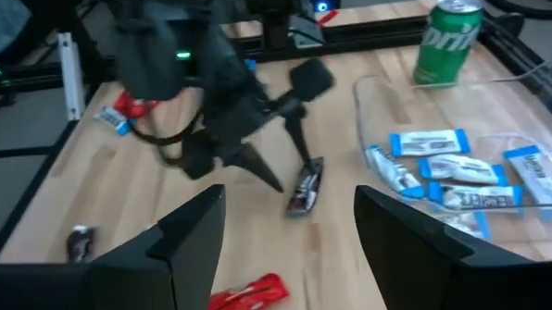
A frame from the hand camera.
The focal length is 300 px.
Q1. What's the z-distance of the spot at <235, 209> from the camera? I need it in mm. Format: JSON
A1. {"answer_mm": 363}

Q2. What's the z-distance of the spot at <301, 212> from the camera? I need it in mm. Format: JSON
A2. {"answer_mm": 340}

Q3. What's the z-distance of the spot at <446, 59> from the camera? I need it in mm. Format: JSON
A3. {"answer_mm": 422}

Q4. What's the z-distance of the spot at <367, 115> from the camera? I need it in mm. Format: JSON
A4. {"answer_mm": 446}

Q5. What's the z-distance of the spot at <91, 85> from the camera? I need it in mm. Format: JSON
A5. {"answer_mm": 577}

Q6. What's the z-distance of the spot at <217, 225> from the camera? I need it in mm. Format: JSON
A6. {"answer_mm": 91}

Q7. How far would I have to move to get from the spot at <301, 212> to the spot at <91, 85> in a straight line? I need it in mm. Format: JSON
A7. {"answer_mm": 500}

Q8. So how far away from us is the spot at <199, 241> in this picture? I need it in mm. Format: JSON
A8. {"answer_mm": 74}

